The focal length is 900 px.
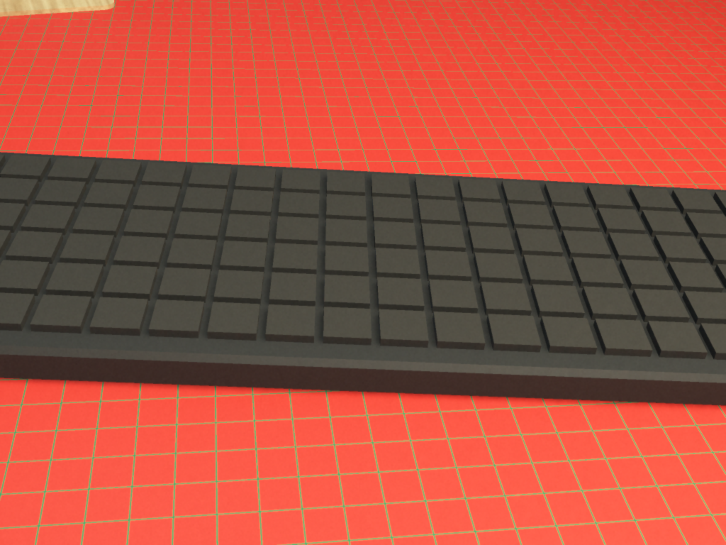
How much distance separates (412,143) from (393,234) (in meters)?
0.113

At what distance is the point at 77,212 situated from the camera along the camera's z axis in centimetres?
35.4

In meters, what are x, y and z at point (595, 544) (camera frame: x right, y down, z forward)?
(0.066, 0.078, 0.258)

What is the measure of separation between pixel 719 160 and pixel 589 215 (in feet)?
0.423

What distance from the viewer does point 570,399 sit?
0.998ft

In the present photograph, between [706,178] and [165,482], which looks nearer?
[165,482]

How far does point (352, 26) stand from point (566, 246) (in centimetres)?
28.1

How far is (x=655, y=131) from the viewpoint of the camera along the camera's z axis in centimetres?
48.4

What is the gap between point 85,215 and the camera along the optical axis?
0.347m

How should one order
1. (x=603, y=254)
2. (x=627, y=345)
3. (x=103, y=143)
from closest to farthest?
(x=627, y=345) → (x=603, y=254) → (x=103, y=143)

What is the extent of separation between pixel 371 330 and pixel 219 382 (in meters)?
0.054

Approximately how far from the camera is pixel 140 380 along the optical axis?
29.5cm

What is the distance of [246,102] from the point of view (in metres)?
0.478

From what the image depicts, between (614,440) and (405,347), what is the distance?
74mm

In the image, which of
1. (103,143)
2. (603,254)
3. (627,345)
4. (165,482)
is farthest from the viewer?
(103,143)

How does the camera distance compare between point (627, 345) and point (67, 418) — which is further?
point (627, 345)

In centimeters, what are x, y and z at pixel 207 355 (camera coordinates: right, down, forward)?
(-5.0, 2.7, 29.2)

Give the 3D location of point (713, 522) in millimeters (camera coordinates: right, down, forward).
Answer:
(104, 74, 268)

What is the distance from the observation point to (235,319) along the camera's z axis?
302 millimetres

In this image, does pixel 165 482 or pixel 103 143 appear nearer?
pixel 165 482

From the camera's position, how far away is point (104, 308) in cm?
30.2

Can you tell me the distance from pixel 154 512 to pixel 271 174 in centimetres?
16.9

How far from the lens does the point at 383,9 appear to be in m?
0.610
